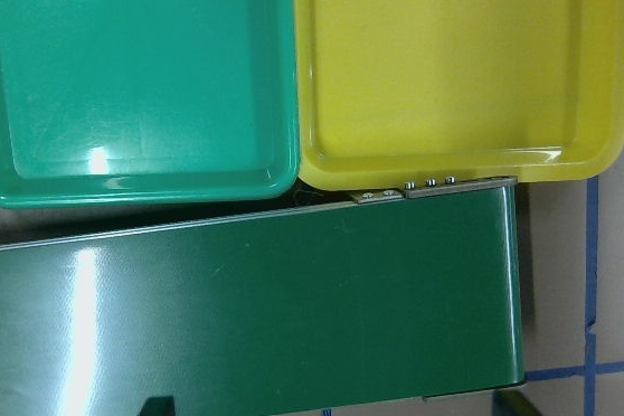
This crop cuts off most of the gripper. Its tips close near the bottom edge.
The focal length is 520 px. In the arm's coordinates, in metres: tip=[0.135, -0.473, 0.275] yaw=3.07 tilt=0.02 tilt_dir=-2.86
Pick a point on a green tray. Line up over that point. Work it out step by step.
Green tray: pixel (126, 75)
Where the gripper would land: (304, 268)
Error right in the picture ≈ -0.135 m
Error up in the picture ≈ 0.146 m
Picture right, in the arm's axes = (cos(yaw), sin(yaw)) = (cos(3.07), sin(3.07)) = (-0.997, 0.072)
Picture up, in the arm's axes = (-sin(yaw), cos(yaw)) = (-0.072, -0.997)
Move = error right × picture right + error up × picture up = -0.135 × (-0.997, 0.072) + 0.146 × (-0.072, -0.997) = (0.124, -0.155) m
Target = tip + move = (0.135, -0.473) + (0.124, -0.155) = (0.259, -0.628) m
Length of the move = √(0.124² + (-0.155)²) = 0.198 m
Lined up before moving (within 0.02 m)? 0.198 ≥ 0.02, so no
